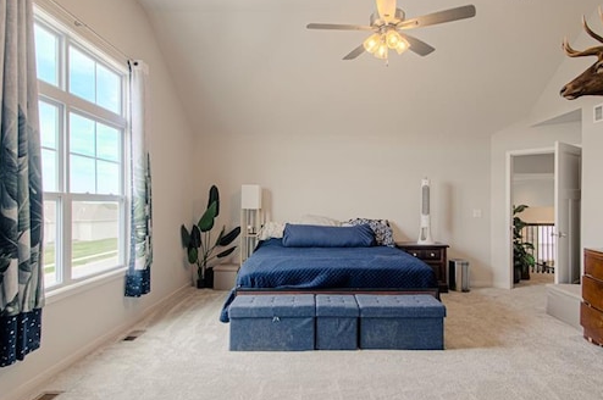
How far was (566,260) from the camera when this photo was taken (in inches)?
166

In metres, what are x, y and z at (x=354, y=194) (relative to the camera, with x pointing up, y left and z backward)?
(0.08, -0.83, -5.53)

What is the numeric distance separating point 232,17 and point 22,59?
7.56 feet

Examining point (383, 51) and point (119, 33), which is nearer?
point (383, 51)

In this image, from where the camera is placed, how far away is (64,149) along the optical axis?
9.39ft

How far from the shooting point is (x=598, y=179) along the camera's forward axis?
349cm

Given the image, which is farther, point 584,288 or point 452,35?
point 452,35

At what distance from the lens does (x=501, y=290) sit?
4.93 metres

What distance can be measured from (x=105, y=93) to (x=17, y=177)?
157cm

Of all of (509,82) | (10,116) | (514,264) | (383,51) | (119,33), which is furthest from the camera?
(514,264)

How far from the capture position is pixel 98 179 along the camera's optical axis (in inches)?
133

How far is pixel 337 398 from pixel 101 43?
11.0 feet

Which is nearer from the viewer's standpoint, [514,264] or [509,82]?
[509,82]

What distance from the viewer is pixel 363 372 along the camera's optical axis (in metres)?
2.52

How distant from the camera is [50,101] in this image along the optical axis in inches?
109

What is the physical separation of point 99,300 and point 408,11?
3983 millimetres

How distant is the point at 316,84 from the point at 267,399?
12.3 feet

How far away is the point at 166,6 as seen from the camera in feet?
12.9

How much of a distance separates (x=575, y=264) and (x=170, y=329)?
473cm

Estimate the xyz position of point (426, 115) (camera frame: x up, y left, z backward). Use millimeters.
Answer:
(1218, -1813, -5129)

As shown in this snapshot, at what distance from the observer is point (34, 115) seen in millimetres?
2333

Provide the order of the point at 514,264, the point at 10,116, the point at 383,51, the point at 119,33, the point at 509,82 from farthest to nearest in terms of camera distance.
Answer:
the point at 514,264 → the point at 509,82 → the point at 119,33 → the point at 383,51 → the point at 10,116

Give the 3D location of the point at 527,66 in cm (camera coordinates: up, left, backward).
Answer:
(163, -277, -426)
